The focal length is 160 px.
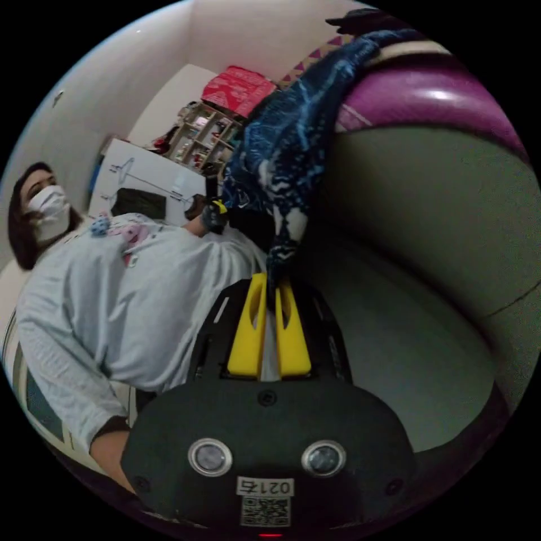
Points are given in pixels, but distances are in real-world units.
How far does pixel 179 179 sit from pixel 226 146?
98.5cm

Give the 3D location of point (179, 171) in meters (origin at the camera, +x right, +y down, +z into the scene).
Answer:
(-1.324, -1.470, 1.779)

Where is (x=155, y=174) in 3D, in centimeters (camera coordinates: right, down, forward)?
(-166.6, -142.6, 164.5)

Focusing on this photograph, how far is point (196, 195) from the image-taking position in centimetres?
203.7

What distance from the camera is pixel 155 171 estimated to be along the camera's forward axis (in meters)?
1.62

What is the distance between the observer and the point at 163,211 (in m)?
1.94

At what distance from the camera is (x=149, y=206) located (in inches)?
71.12

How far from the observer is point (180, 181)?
73.10 inches

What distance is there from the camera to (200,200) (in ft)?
6.86

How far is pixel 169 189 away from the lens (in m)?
1.85

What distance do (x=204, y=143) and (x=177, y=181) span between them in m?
0.85

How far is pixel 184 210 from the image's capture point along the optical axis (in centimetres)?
210.7

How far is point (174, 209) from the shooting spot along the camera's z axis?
203.8 cm

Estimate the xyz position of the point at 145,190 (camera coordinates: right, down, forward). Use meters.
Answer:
(-1.848, -1.218, 1.695)
